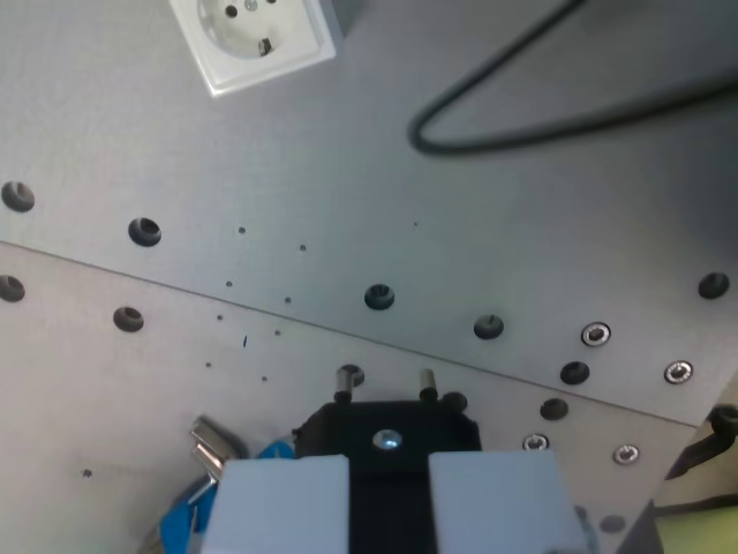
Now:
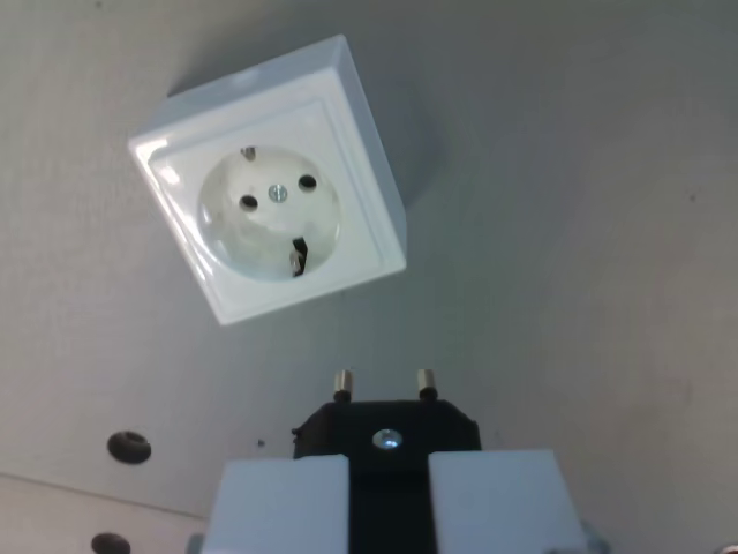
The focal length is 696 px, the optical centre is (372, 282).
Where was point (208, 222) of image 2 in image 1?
[204, 15]
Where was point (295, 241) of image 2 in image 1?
[263, 40]
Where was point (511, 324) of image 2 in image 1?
[422, 134]
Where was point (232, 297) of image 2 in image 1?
[219, 71]
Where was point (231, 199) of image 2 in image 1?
[219, 7]
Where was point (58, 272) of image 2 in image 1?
[96, 84]
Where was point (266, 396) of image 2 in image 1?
[245, 191]
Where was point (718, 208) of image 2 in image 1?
[563, 43]
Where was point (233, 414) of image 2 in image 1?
[221, 206]
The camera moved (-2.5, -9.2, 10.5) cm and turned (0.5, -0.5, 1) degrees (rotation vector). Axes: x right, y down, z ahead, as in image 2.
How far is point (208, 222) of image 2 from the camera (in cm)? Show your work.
Match in image 1: (204, 15)
Lens distortion: small
Corrected for the turn = (204, 15) rotated by (-0.5, 0.5, -1) degrees = (206, 25)
Shift in y = 25 - 222 = -197 px
Pixels from centre = 25 - 282 = -257 px
Depth = (focal length × move down - pixels from centre × move ahead) / shift = (696 × (-9.2) - (-257) × 10.5) / (-197) = (-6403.2 - (-2698.5)) / (-197) = -3704.7 / (-197) = 18.8 cm
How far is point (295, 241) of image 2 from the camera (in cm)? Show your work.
Match in image 1: (263, 40)
Lens distortion: small
Corrected for the turn = (263, 40) rotated by (-0.5, 0.5, -1) degrees = (265, 49)
Shift in y = 49 - 241 = -192 px
Pixels from centre = 49 - 282 = -233 px
Depth = (focal length × move down - pixels from centre × move ahead) / shift = (696 × (-9.2) - (-233) × 10.5) / (-192) = (-6403.2 - (-2446.5)) / (-192) = -3956.7 / (-192) = 20.6 cm
